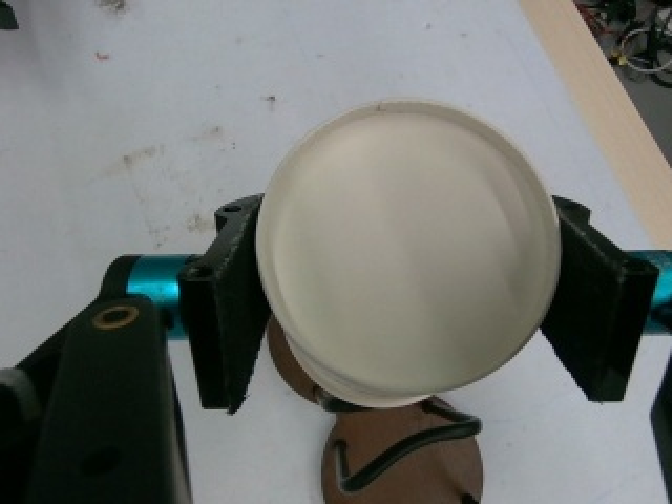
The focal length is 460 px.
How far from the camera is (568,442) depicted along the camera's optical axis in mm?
316

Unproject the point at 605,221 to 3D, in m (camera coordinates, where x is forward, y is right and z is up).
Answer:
(0.360, 0.221, 0.025)

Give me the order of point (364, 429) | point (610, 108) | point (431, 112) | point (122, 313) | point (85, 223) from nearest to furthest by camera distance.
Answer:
point (122, 313), point (431, 112), point (364, 429), point (85, 223), point (610, 108)

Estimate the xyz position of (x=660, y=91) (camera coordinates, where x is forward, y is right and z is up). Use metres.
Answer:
(1.176, 0.876, 0.434)

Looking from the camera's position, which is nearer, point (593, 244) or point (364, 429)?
point (593, 244)

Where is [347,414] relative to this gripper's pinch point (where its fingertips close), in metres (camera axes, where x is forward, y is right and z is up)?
(0.190, -0.007, -0.101)

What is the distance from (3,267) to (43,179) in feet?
0.222

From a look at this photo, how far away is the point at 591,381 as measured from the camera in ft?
0.271

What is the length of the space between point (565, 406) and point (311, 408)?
184mm

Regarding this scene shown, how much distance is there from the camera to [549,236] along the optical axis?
0.090 metres

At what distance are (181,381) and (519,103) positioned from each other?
344 mm

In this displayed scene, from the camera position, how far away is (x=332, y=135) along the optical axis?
97 mm

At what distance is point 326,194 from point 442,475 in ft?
0.867

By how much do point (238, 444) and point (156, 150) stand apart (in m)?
0.221

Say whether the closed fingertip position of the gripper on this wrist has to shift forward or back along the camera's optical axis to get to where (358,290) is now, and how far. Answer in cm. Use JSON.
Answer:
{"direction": "back", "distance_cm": 2.0}

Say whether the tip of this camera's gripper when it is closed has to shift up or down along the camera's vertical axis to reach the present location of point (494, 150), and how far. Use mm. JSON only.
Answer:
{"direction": "up", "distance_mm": 28}

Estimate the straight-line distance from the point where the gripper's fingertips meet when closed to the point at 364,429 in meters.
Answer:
0.218

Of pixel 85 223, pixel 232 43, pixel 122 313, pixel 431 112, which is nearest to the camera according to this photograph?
pixel 122 313

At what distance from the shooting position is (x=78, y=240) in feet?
1.087

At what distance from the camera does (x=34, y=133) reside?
13.75 inches

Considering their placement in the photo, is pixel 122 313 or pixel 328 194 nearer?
pixel 122 313

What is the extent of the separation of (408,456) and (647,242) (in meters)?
0.258

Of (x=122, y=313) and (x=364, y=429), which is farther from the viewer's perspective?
(x=364, y=429)

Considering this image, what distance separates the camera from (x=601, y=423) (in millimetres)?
320

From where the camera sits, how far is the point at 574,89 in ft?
1.341

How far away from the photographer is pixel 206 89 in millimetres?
367

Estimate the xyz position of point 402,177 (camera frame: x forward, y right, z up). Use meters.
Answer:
(0.097, 0.014, 0.016)
